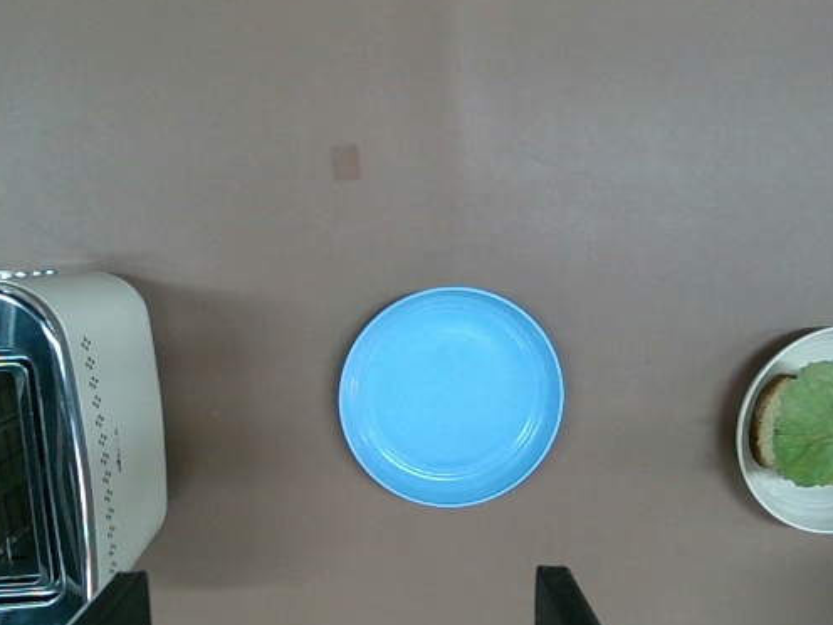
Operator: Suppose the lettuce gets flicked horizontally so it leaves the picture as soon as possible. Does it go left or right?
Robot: Right.
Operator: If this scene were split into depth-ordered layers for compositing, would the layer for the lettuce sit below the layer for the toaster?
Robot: Yes.
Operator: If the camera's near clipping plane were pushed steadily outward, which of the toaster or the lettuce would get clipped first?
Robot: The toaster.
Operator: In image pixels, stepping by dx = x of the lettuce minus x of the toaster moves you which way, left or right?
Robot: Right.
